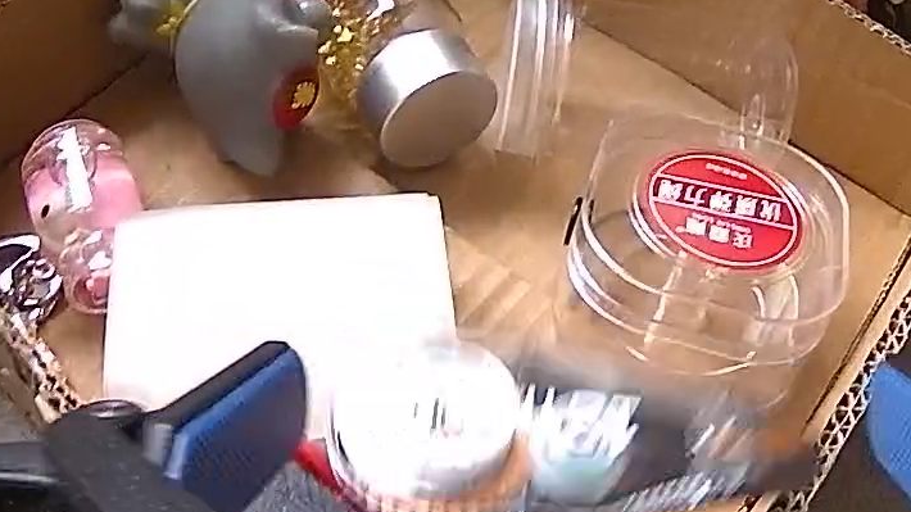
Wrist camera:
[request] If the silver-lidded jar were slid straight toward the small bottle at (78, 176), would it move left or right across the image?
[reply] Left
[request] After a quarter turn clockwise of the image, which of the silver-lidded jar or the small bottle at (78, 176) lies closer to the left edge?
[reply] The small bottle
[request] If the image were spun a whole turn in its own plane, would the silver-lidded jar lie to the left or right of the small bottle at (78, 176)?
[reply] Right
[request] After applying np.flipud to the image, which would appear lower, the small bottle at (78, 176) or the silver-lidded jar?
[reply] The silver-lidded jar
